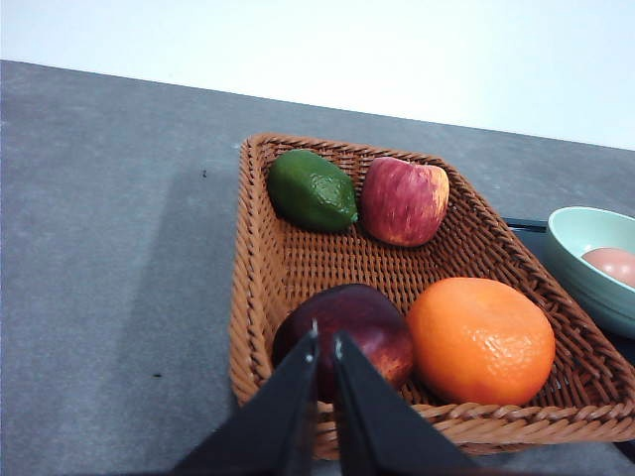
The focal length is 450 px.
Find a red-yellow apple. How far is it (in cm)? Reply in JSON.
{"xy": [405, 199], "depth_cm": 34.0}
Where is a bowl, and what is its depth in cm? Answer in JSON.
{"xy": [585, 276], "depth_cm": 31.8}
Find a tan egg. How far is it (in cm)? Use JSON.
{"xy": [611, 266], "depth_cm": 38.8}
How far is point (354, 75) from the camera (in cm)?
71.0
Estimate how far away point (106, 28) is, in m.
0.621
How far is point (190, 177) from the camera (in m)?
0.441
